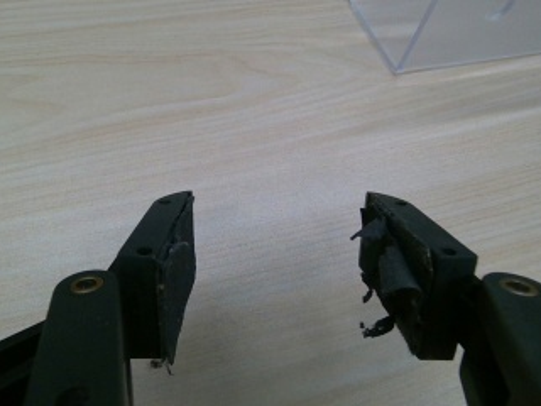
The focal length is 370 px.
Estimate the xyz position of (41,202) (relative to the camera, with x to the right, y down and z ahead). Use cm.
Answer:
(-8.7, 0.0, 13.4)

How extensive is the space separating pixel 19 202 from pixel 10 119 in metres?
0.043

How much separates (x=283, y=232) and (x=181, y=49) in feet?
0.356

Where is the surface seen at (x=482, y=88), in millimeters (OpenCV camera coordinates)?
(106, -57, 190)

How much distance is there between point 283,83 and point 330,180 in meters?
0.057

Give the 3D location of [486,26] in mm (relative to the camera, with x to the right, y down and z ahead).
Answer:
(98, -80, 171)

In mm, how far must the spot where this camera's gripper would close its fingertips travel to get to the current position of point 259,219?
28

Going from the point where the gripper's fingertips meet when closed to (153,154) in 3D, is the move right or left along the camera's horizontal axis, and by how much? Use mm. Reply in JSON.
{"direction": "left", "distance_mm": 51}

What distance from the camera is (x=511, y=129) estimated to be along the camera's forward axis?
0.584ft

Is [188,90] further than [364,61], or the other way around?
[364,61]

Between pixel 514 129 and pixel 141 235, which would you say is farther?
pixel 514 129

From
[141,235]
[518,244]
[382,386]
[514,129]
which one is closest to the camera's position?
[141,235]

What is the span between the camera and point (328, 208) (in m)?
0.147

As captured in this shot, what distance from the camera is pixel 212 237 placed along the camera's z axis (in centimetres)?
13.6

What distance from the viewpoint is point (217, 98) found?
0.551ft

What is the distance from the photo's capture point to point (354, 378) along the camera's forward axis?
118 millimetres

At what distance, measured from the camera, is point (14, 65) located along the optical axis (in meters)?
0.165

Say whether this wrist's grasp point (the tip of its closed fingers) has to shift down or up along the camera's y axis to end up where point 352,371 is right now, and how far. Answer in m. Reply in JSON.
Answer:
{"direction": "down", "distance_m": 0.047}

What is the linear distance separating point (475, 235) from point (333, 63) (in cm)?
10.4

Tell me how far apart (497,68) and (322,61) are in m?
0.093

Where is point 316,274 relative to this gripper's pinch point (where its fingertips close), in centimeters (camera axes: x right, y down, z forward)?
(1.4, 1.8, 2.0)

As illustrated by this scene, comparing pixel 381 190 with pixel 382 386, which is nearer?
pixel 382 386

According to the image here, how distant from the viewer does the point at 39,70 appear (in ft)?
0.542

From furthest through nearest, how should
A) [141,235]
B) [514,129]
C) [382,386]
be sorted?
1. [514,129]
2. [382,386]
3. [141,235]

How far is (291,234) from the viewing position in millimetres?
140

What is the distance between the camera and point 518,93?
19.0cm

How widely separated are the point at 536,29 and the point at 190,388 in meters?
0.219
